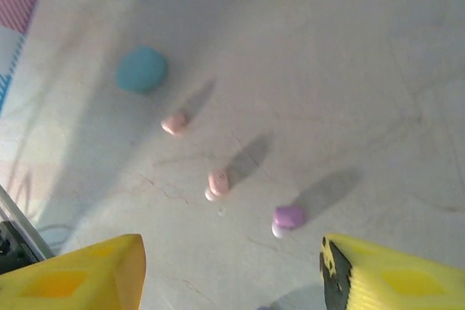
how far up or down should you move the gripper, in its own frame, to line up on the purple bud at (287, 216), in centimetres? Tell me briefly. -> Shift 7.9 centimetres down.
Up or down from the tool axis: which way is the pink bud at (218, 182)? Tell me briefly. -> You'd move down.
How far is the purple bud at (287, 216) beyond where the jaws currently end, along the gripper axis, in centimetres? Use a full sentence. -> The approach-axis offset between the TCP and the purple bud at (287, 216) is 10.4 centimetres.
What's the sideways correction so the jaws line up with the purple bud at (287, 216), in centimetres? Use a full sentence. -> Compared with the fingertips, the purple bud at (287, 216) sits off to the side by 4.0 centimetres to the right.
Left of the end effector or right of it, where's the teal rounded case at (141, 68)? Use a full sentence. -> To center on the teal rounded case at (141, 68), the arm must translate left.
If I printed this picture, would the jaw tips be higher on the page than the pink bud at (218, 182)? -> No.
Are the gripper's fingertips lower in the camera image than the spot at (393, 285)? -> No.
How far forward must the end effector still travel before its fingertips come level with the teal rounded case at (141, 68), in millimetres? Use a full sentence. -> Along the tool axis, the teal rounded case at (141, 68) sits beyond the tool tip by 247 millimetres.
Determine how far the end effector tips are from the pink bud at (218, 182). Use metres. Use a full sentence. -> Distance from the claw tips to the pink bud at (218, 182) is estimated at 0.167 metres.
